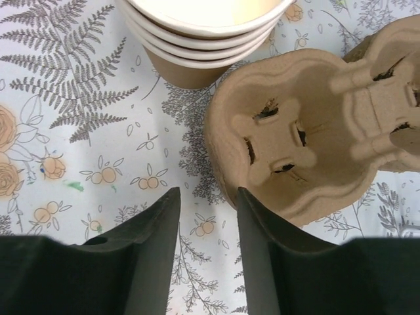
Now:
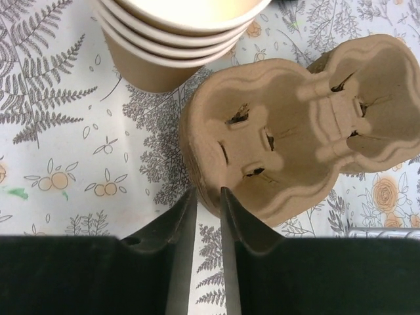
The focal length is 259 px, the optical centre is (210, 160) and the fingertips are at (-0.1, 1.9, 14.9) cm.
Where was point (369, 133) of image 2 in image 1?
out of view
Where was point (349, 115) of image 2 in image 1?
[394, 106]
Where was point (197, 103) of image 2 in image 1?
[217, 101]
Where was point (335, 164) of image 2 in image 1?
[372, 162]
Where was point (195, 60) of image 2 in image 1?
[222, 60]
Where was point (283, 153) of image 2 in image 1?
[315, 148]
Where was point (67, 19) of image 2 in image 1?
[110, 24]
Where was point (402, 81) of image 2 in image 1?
out of view
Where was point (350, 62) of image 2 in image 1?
[398, 45]
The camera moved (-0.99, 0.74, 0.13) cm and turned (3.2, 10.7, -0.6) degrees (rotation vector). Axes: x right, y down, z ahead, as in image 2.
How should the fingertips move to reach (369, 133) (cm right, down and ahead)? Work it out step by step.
In image 1: out of view, so can't triangulate
Estimated depth ≈ 22.8 cm
Right of the camera ≈ 14.2 cm
Down from the camera ≈ -2.4 cm
Offset = (right, down, depth) − fingertips = (14.2, -2.4, 22.8) − (-0.1, 1.9, 14.9) = (14.3, -4.3, 7.9) cm
Between the fingers? no
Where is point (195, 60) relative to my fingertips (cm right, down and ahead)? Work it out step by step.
In image 1: (222, 60)
Lens distortion: small
Corrected for the turn = (222, 60) rotated by (-3.2, -10.7, 0.6) degrees = (175, 75)
Disparity in x = 175 − 195 = -20 px
Pixels from centre = 175 − 210 = -35 px
Depth = (focal length × move right − pixels from centre × move ahead) ÷ disparity = (259 × (-0.99) − (-35) × 0.13) ÷ (-20) = (-256.41 − (-4.55)) ÷ (-20) = -251.86 ÷ (-20) = 12.6 cm
Right of the camera = (x − centre x) × depth ÷ focal length = (195 − 210) × 12.6 ÷ 259 = -0.7 cm
Down from the camera = (y − centre y) × depth ÷ focal length = (60 − 160) × 12.6 ÷ 259 = -4.9 cm
Offset = (right, down, depth) − fingertips = (-0.7, -4.9, 12.6) − (-0.1, 1.9, 14.9) = (-0.6, -6.8, -2.3) cm
Between the fingers? no
